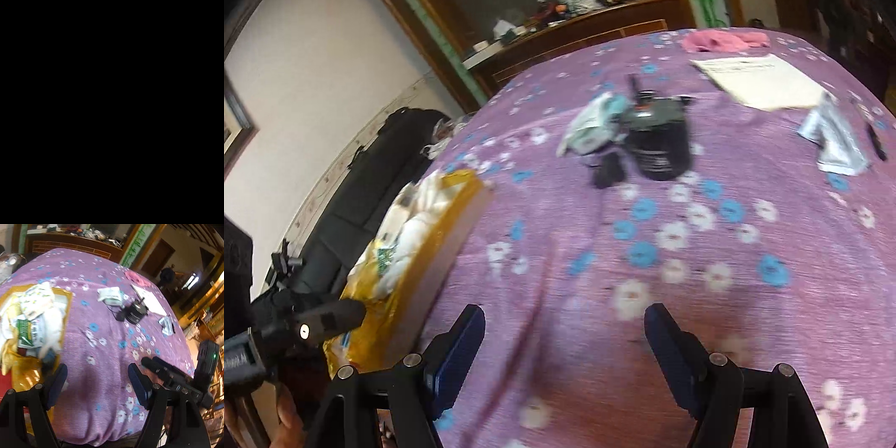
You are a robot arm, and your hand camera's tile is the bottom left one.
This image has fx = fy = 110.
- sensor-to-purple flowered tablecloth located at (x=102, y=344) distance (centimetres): 24.0
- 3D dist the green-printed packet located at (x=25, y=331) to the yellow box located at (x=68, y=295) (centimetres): 14.4
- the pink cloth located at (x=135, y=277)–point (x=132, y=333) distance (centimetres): 45.4
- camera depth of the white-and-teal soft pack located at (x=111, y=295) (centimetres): 32.0
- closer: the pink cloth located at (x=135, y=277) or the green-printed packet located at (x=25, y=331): green-printed packet
